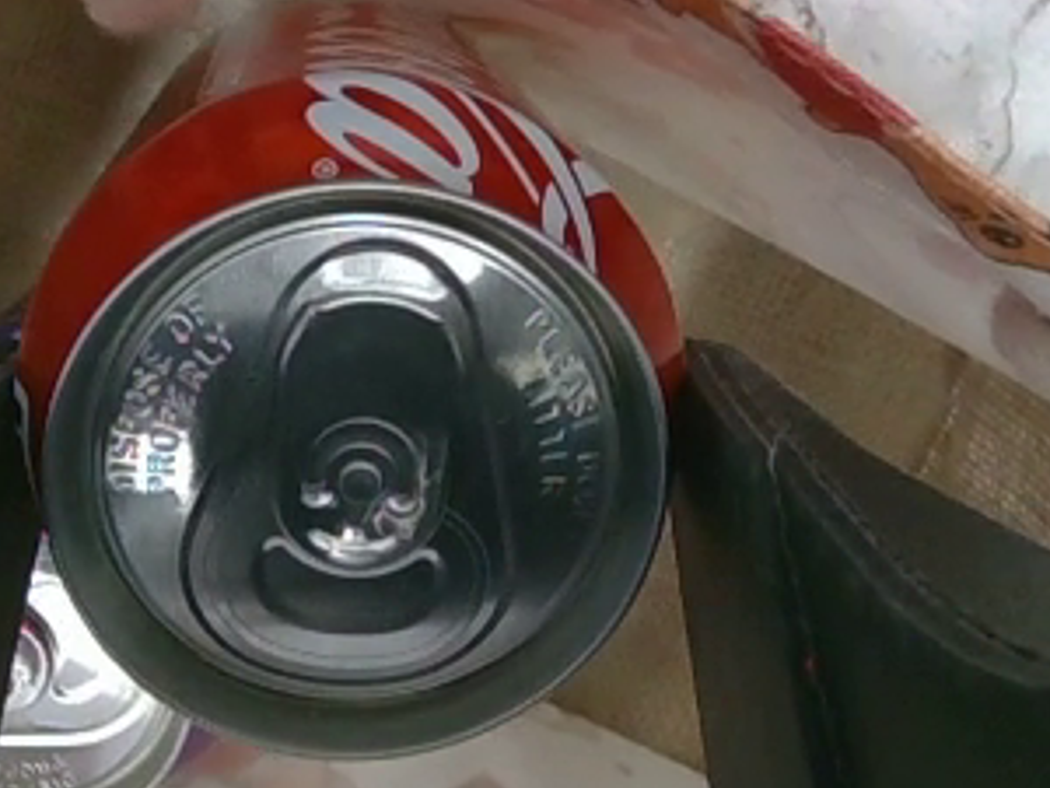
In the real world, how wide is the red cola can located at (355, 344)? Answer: Just about 6.3 cm.
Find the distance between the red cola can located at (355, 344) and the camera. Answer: It's roughly 11.8 cm from the lens.
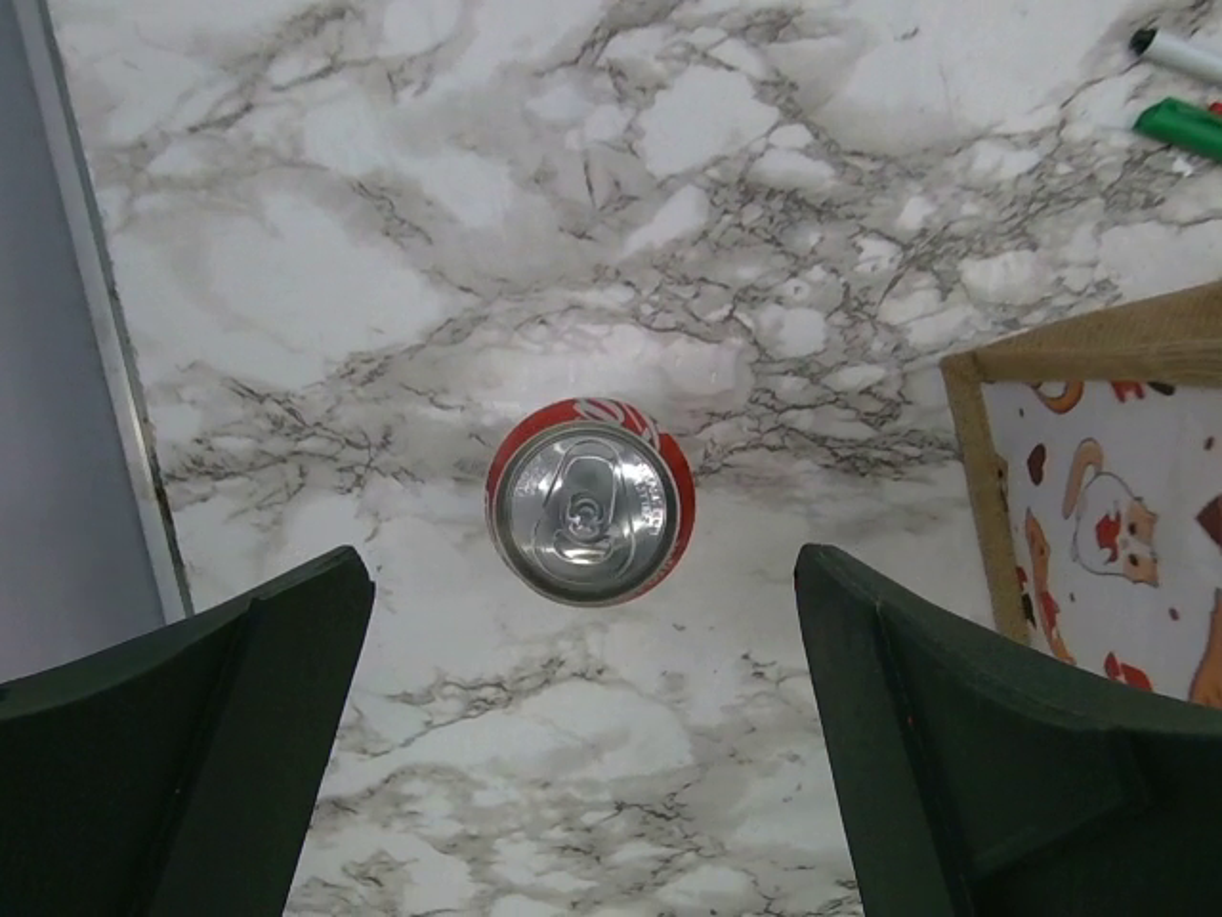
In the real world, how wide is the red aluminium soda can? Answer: Just about 6.1 cm.
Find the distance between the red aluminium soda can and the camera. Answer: It's roughly 21.5 cm from the lens.
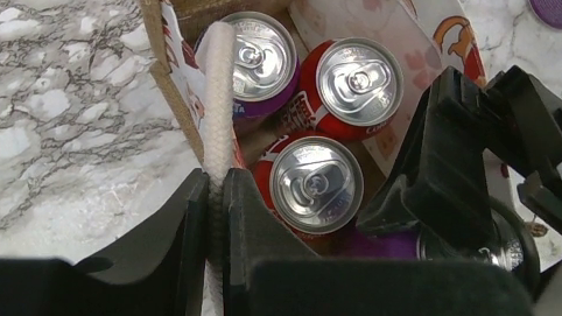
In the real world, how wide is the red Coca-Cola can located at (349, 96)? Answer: Just about 5.9 cm.
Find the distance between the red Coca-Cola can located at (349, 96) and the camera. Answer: It's roughly 26.4 cm from the lens.
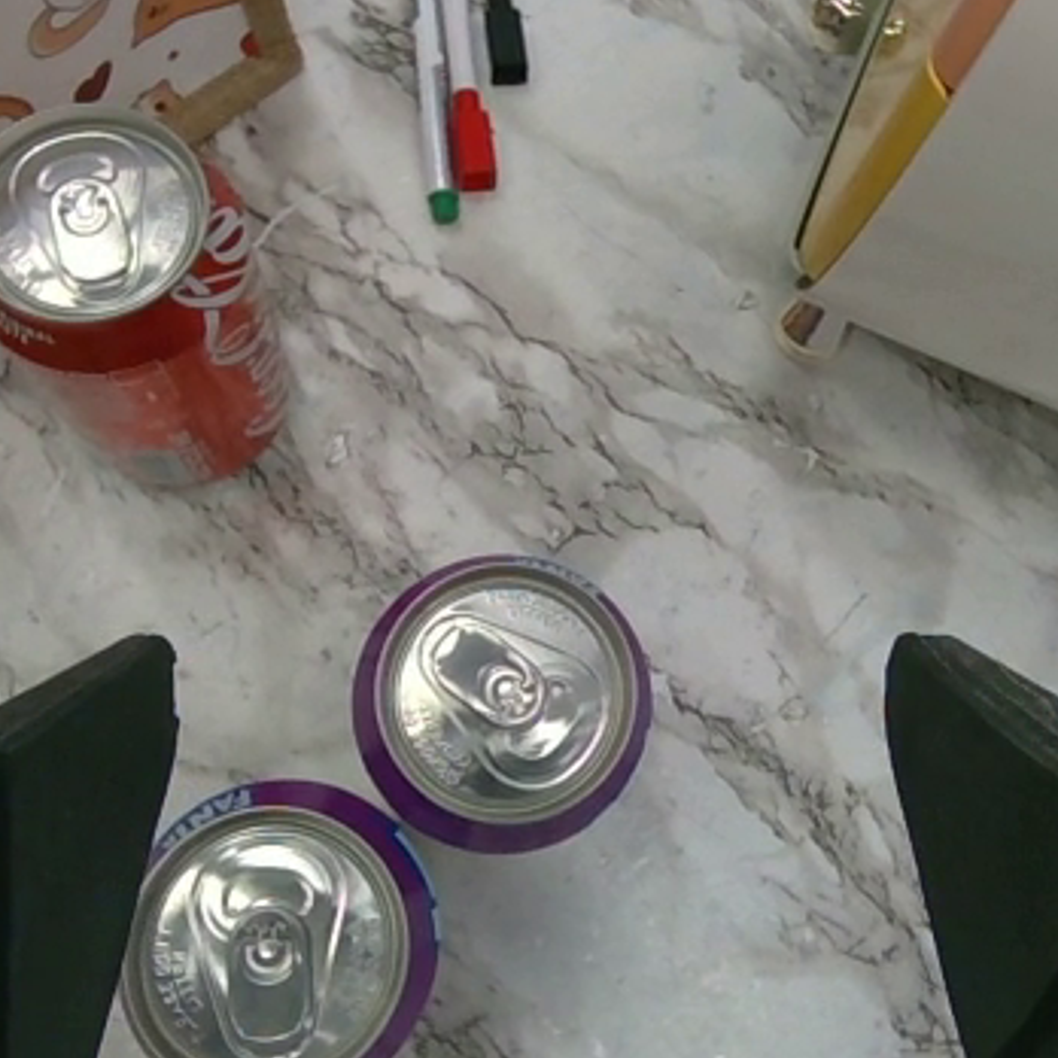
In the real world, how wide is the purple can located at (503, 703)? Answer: Just about 6.2 cm.
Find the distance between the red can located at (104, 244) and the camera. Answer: It's roughly 26.3 cm from the lens.
